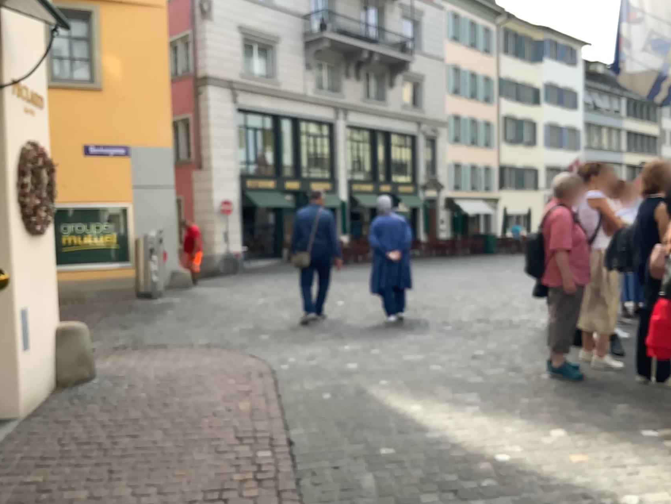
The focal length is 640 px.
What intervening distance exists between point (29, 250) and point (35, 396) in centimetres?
103

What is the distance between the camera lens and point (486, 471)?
3.20 meters

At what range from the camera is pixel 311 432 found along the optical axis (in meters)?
3.97

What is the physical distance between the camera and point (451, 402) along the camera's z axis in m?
4.36

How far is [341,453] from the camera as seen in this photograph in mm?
3592

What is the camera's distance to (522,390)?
14.9 ft

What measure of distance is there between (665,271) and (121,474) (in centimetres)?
326

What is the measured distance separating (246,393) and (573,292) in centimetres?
260

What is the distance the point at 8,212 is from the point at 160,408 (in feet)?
5.48

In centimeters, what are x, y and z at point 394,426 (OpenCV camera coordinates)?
(37, 108, 396)

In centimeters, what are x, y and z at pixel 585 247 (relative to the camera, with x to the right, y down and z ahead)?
(187, -3, 478)

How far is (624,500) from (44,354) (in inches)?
155

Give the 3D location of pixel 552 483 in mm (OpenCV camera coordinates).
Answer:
(1025, 1089, 3013)

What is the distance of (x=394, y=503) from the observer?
293 centimetres

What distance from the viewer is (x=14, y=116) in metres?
4.31

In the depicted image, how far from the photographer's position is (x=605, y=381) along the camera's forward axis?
4683 millimetres

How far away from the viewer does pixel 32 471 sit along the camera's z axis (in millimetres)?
3470
